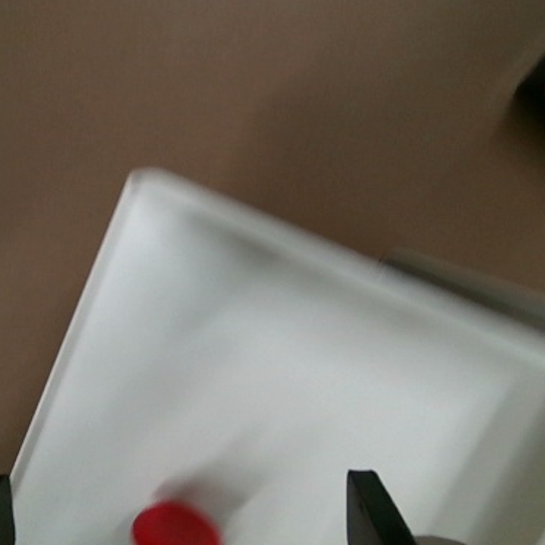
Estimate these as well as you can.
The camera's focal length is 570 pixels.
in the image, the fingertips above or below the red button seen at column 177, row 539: above
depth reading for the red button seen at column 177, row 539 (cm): 25.0
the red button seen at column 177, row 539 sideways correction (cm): 0.7 left
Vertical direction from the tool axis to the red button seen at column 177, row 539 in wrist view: down
